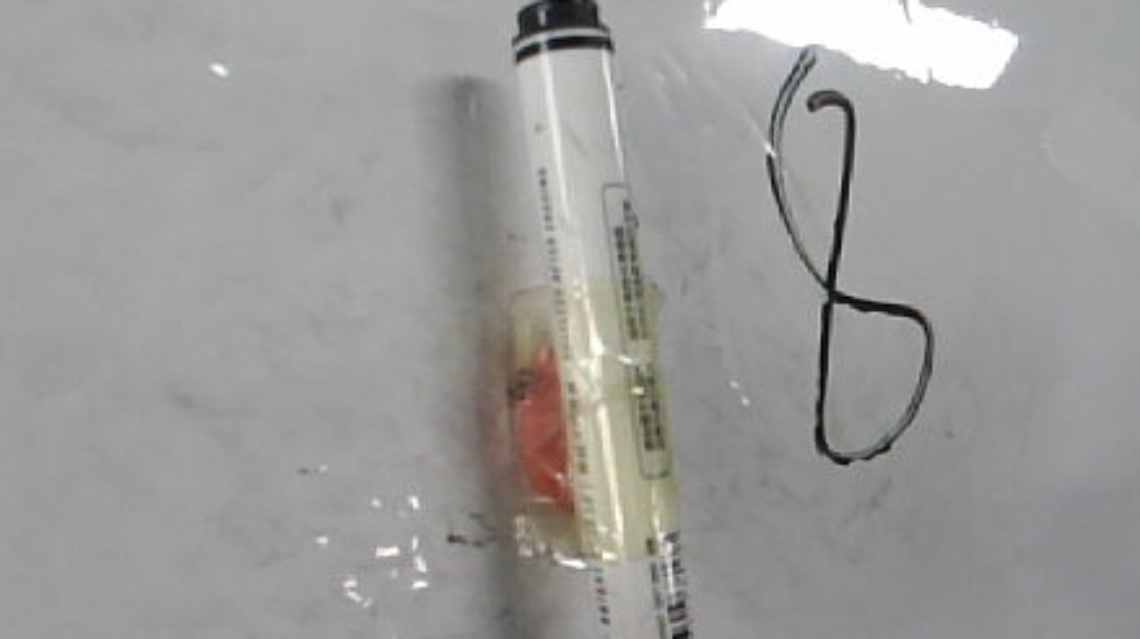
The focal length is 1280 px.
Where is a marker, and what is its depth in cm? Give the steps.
Location: (624, 481)
Opposite edges: (562, 378), (657, 365)
Size in pixels = √((657 - 562)² + (378 - 365)²) = 96 px
Actual size ≈ 1.5 cm
Depth = focal length × actual size / size in pixels = 1280 × 1.5 / 96 = 20.0 cm
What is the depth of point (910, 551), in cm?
29.1
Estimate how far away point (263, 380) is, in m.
0.179
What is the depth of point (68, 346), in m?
0.161
